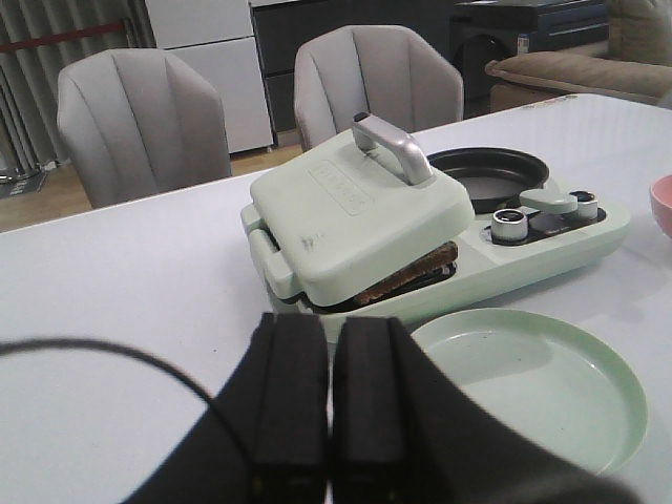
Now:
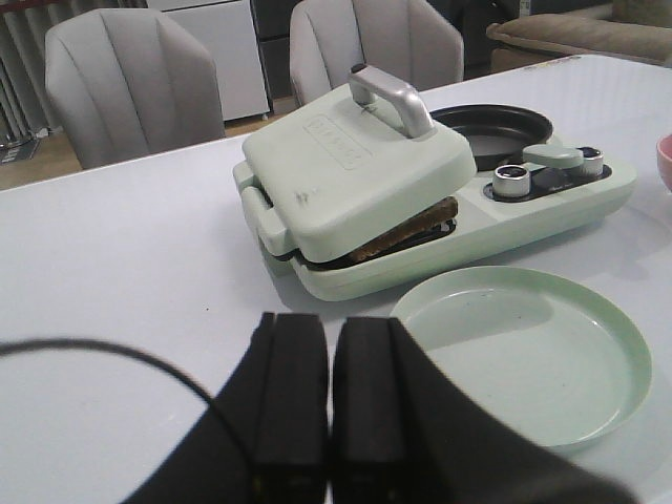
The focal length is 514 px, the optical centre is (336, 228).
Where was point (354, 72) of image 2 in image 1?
[357, 121]
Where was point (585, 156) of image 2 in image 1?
[580, 201]
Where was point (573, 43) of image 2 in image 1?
[572, 80]
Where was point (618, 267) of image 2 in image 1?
[616, 308]
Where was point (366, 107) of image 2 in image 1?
[369, 153]
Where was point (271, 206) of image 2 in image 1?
[278, 249]
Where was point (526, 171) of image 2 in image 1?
[523, 215]
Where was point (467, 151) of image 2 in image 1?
[465, 199]
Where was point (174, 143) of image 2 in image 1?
[181, 178]
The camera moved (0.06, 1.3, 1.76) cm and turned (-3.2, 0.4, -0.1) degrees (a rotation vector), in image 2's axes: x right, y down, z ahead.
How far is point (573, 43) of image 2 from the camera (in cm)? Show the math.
Same point in image 1: (572, 80)
Lens distortion: small
Corrected for the turn = (572, 80) rotated by (3.2, -0.4, 0.1) degrees = (572, 49)
Shift in y = 49 - 43 = 6 px, too small to triangulate
Estimated depth ≈ 161.5 cm
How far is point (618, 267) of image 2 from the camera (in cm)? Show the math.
Same point in image 1: (616, 308)
Lens distortion: small
Corrected for the turn = (616, 308) rotated by (3.2, -0.4, 0.1) degrees = (609, 279)
Shift in y = 279 - 267 = 12 px
Pixels from centre = 279 - 228 = 51 px
Depth = (focal length * move down - pixels from centre * move ahead) / shift = (514 * 1.3 - 51 * 1.76) / 12 = (668.2 - 89.76) / 12 = 578.44 / 12 = 48.2 cm
